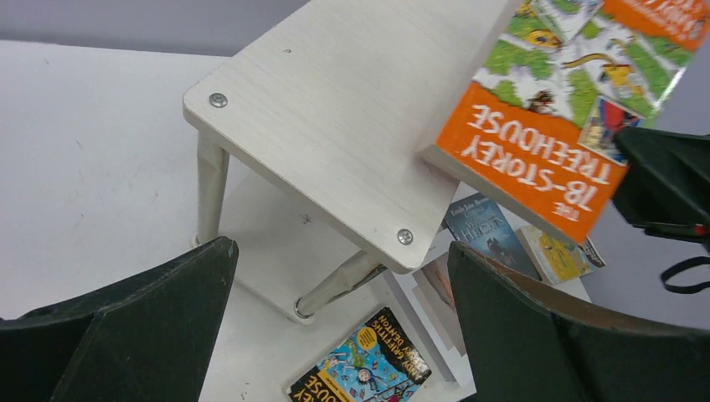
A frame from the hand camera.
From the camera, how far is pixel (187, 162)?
586 mm
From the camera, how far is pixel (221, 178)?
324 mm
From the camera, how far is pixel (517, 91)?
245 mm
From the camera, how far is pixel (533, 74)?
247 mm
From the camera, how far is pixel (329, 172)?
255 mm
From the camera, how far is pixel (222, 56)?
713 mm
